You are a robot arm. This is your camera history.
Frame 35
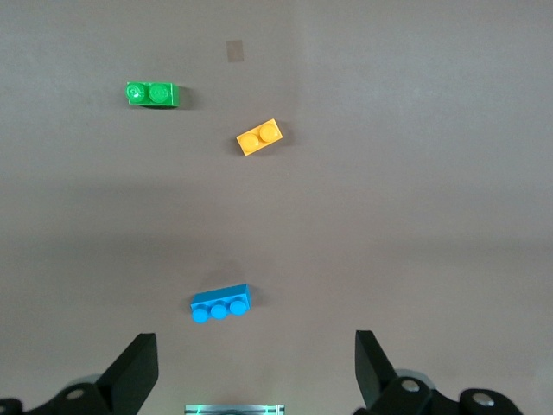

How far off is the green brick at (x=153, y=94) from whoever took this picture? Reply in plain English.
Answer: Close to 45.9 centimetres.
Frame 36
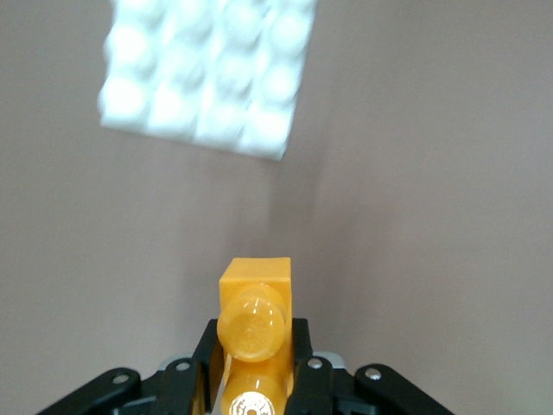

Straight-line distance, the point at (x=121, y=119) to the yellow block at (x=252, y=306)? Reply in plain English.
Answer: Roughly 16.2 centimetres.
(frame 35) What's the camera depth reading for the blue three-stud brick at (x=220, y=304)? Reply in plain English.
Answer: It's about 54.5 centimetres away.
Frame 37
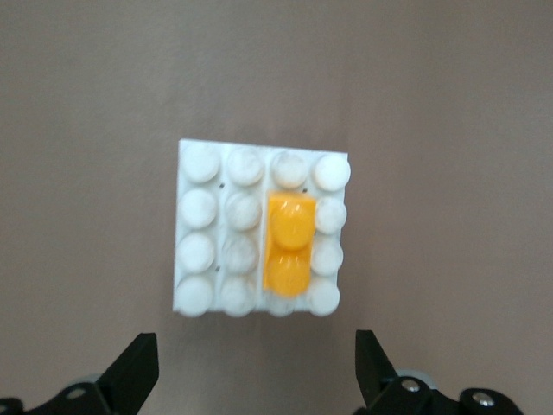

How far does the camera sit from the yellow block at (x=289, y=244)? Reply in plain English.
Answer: Looks like 20.7 centimetres.
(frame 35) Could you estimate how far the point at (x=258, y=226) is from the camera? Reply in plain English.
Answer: Approximately 56.6 centimetres.
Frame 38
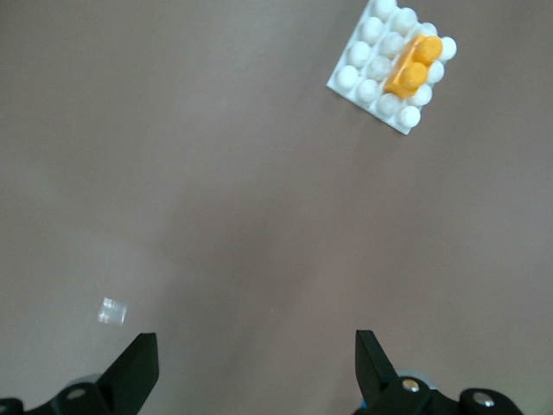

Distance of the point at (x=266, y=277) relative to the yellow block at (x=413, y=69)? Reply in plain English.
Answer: It comes to 30.9 centimetres.
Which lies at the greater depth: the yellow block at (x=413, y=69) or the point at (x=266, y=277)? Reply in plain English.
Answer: Farther: the point at (x=266, y=277)
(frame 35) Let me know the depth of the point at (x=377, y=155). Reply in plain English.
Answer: That's 54.7 centimetres.
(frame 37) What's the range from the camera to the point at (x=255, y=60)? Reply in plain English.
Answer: Looks like 25.2 centimetres.
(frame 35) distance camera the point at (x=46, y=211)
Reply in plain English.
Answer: Close to 54.0 centimetres.
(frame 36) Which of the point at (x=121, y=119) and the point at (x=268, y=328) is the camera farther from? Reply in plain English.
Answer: The farther one is the point at (x=121, y=119).
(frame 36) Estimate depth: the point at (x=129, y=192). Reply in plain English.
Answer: About 24.1 centimetres from the camera.
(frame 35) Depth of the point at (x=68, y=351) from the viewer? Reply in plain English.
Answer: That's 60.5 centimetres.
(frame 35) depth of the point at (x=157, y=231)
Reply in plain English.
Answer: 55.8 centimetres, roughly.
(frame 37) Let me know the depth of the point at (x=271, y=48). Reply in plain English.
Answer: It's 25.3 centimetres away.
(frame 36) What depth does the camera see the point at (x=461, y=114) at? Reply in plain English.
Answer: Roughly 26.7 centimetres.
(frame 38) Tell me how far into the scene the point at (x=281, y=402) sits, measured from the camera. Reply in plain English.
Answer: About 47.7 centimetres from the camera.
